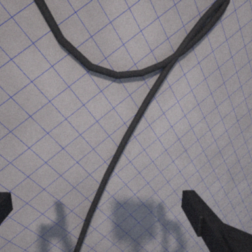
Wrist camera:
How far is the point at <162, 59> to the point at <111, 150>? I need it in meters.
About 0.104 meters.
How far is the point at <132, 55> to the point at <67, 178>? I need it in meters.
About 0.135 meters.
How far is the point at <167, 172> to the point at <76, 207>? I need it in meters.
About 0.114 meters.
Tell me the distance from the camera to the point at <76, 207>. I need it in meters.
About 0.194 meters.
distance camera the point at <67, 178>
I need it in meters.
About 0.180 meters.
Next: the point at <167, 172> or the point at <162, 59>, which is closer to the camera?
The point at <162, 59>.
